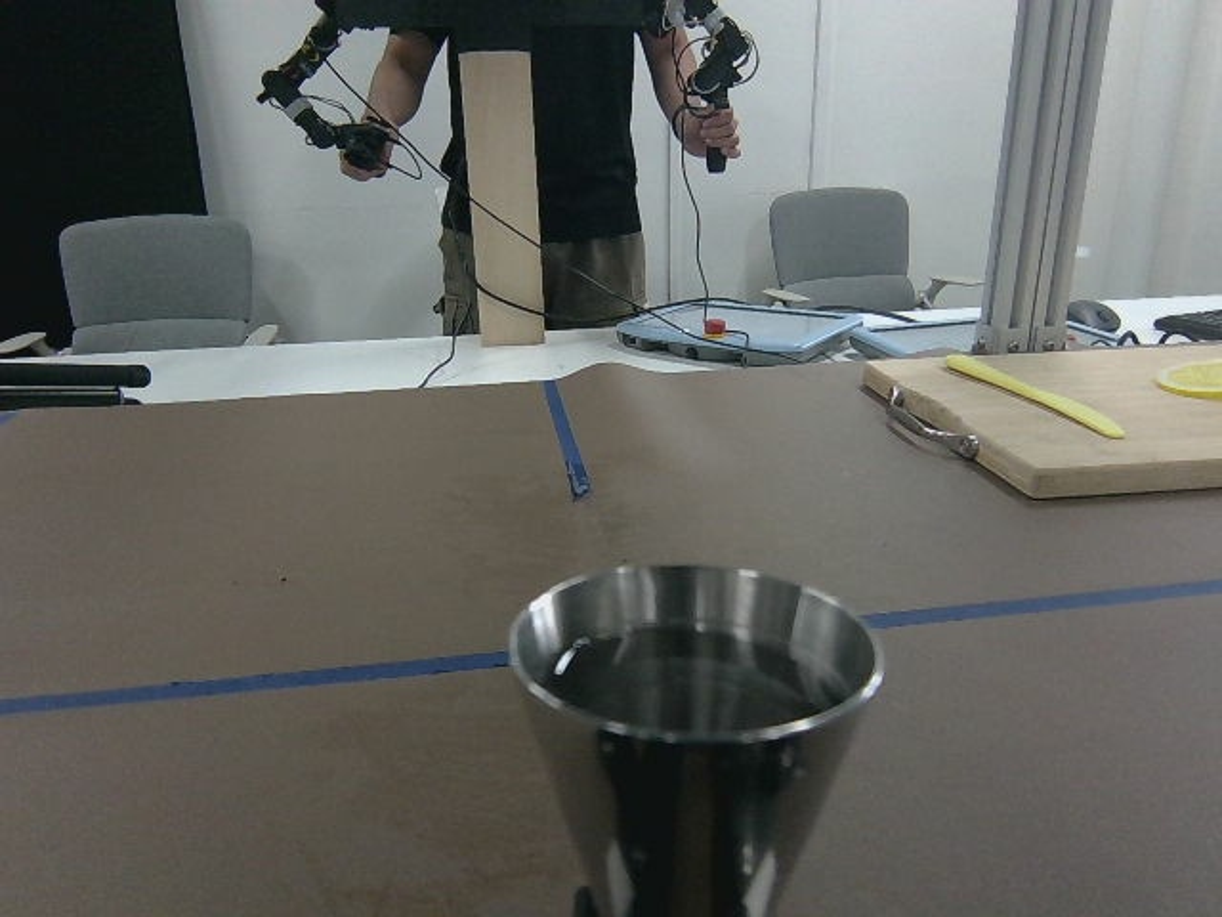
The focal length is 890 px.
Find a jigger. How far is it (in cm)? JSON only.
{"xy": [697, 696], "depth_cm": 21.1}
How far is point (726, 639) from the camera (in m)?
0.220
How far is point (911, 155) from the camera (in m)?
2.635
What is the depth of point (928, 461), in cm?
52.2
